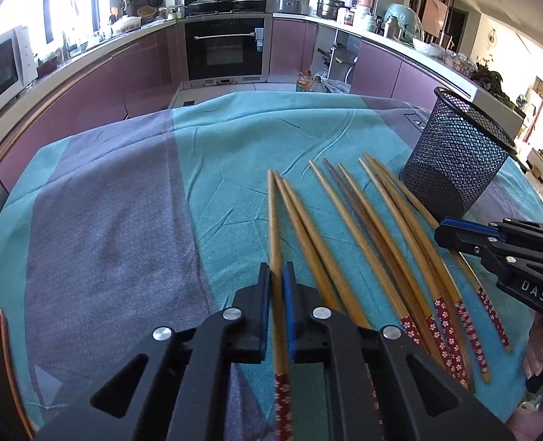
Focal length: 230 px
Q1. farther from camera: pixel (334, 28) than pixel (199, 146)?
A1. yes

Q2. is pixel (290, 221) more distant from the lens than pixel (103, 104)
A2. no

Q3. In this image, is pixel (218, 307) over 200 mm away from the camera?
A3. no

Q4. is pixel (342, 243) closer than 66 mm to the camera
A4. no

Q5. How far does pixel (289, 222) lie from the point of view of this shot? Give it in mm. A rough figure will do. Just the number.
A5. 152

